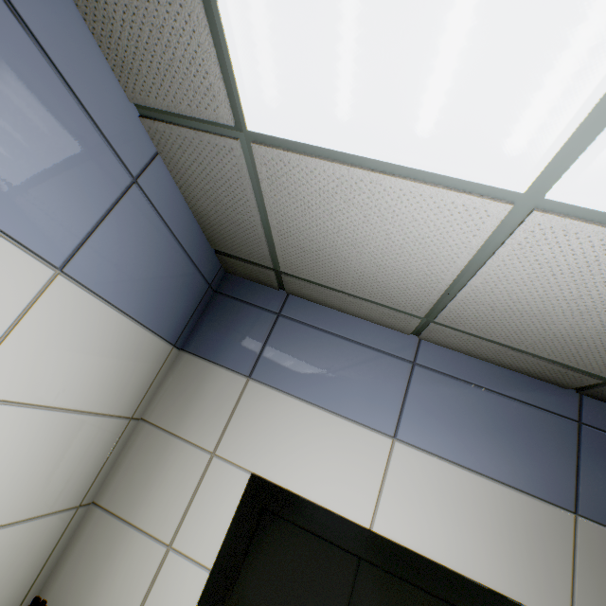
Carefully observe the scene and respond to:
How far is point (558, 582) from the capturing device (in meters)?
1.54

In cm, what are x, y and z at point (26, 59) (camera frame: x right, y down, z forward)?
(-80, -71, 88)

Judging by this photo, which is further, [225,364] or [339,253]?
[225,364]

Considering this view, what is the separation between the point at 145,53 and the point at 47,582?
2586 millimetres

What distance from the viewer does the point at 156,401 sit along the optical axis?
202 centimetres

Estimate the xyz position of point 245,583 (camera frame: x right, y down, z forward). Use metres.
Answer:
(-0.32, 1.56, 1.69)

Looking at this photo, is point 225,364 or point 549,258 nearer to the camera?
point 549,258

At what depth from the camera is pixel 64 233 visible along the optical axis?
3.75 feet

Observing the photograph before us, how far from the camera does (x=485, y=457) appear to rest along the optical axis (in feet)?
5.85

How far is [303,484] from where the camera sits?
1778 mm

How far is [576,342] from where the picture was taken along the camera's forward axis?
4.78ft

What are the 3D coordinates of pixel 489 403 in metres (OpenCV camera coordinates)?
(1.17, 0.63, 1.91)

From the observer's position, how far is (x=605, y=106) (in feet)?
2.24

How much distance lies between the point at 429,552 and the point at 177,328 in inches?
77.2

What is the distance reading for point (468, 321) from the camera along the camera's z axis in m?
1.67

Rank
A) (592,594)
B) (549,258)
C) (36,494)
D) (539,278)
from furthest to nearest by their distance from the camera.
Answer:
(592,594) → (36,494) → (539,278) → (549,258)

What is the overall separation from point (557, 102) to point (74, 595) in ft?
9.42

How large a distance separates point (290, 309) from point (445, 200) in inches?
55.2

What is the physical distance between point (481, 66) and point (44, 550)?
105 inches

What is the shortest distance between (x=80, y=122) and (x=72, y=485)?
1.75 meters

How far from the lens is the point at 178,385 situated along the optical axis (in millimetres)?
2061

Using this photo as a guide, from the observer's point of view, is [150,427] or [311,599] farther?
[150,427]

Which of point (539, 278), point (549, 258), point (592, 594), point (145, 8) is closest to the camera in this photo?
point (145, 8)
